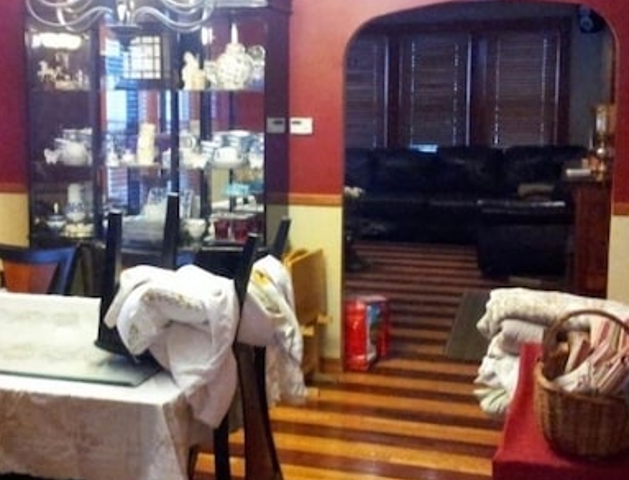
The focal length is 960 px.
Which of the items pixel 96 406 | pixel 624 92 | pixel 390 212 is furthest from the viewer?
pixel 390 212

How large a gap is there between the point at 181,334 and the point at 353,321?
8.67 ft

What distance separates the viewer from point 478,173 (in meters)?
9.45

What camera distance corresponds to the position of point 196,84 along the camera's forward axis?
4.95 meters

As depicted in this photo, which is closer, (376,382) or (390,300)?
(376,382)

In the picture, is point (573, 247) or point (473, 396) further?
point (573, 247)

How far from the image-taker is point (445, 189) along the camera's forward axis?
953 centimetres

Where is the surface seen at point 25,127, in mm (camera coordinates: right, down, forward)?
(-1693, -659, 5533)

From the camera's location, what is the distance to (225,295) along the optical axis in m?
2.67

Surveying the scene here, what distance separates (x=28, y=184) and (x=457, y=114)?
5565 millimetres

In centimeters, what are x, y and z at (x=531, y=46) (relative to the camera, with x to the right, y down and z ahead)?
(216, -193, 972)

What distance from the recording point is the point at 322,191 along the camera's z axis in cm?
519

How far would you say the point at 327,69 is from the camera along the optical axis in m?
5.08

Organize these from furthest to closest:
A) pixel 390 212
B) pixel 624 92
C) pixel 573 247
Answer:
pixel 390 212
pixel 573 247
pixel 624 92

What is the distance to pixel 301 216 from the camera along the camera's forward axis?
17.2ft

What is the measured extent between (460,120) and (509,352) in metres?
7.10

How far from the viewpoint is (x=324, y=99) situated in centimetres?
511

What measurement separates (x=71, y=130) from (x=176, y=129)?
2.37ft

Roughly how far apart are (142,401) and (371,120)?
794 cm

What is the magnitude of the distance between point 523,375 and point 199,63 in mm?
2809

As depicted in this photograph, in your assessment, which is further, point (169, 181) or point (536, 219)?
point (536, 219)

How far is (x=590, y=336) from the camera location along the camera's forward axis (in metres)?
2.34

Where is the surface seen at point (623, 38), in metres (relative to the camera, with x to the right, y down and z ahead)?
(1.48, -0.97, 4.70)
